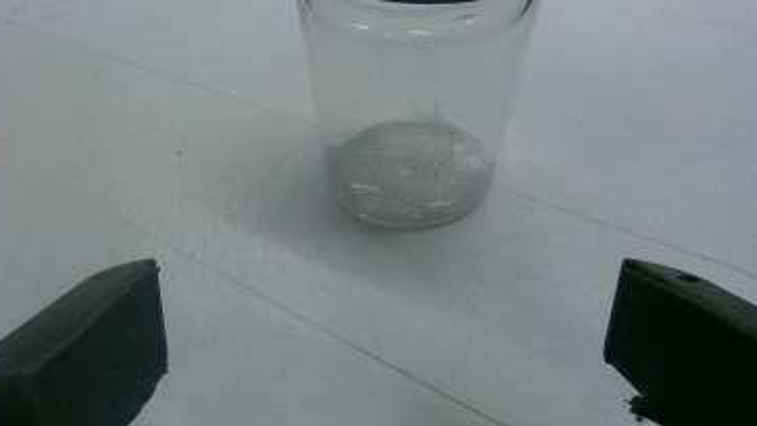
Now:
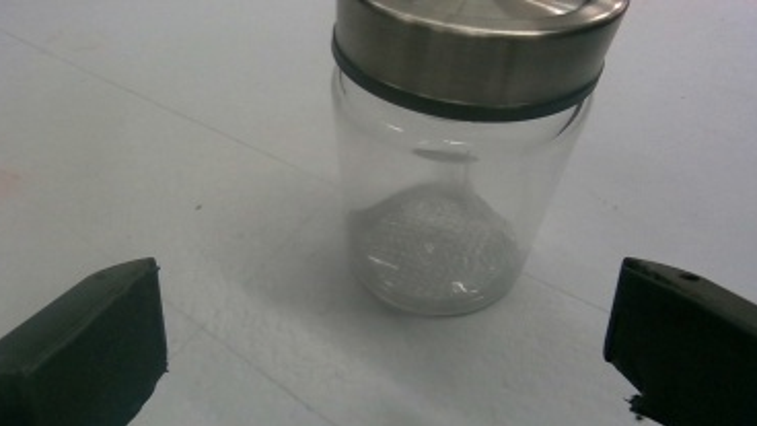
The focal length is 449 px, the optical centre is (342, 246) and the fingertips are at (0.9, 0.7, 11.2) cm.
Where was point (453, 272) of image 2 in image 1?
[428, 188]
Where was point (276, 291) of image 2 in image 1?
[261, 220]
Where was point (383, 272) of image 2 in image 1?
[364, 195]
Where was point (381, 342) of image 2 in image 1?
[364, 256]
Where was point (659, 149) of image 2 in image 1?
[618, 70]
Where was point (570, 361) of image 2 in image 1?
[542, 257]
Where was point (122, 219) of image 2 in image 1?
[104, 169]
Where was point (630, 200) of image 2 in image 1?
[593, 117]
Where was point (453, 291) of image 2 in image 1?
[429, 205]
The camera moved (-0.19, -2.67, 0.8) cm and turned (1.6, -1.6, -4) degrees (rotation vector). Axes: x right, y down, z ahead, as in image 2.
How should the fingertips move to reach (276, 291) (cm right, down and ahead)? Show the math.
Same point in image 1: (261, 220)
Lens distortion: small
Corrected for the turn = (261, 220) rotated by (-1.6, 1.6, 4) degrees = (276, 228)
Disparity in y = 228 − 291 = -63 px
Pixels from centre = 228 − 246 = -18 px
Depth = (focal length × move down − pixels from centre × move ahead) / disparity = (449 × (-2.67) − (-18) × 0.8) / (-63) = (-1198.83 − (-14.4)) / (-63) = -1184.43 / (-63) = 18.8 cm
Right of the camera = (x − centre x) × depth / focal length = (276 − 342) × 18.8 / 449 = -2.8 cm
Down from the camera = (y − centre y) × depth / focal length = (291 − 246) × 18.8 / 449 = 1.9 cm
Offset = (right, down, depth) − fingertips = (-2.8, 1.9, 18.8) − (0.9, 0.7, 11.2) = (-3.7, 1.2, 7.6) cm
Would the fingertips close on that exact spot? no
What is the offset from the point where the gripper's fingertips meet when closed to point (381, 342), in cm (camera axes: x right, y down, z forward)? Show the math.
Same point in image 1: (364, 256)
Lens distortion: small
Corrected for the turn = (364, 256) rotated by (-1.6, 1.6, 4) degrees = (375, 271)
Disparity in y = 271 − 342 = -71 px
Pixels from centre = 271 − 246 = 25 px
Depth = (focal length × move down − pixels from centre × move ahead) / disparity = (449 × (-2.67) − 25 × 0.8) / (-71) = (-1198.83 − 20) / (-71) = -1218.83 / (-71) = 17.2 cm
Right of the camera = (x − centre x) × depth / focal length = (381 − 342) × 17.2 / 449 = 1.5 cm
Down from the camera = (y − centre y) × depth / focal length = (342 − 246) × 17.2 / 449 = 3.7 cm
Offset = (right, down, depth) − fingertips = (1.5, 3.7, 17.2) − (0.9, 0.7, 11.2) = (0.6, 3.0, 6.0) cm
Would the fingertips close on that exact spot? no
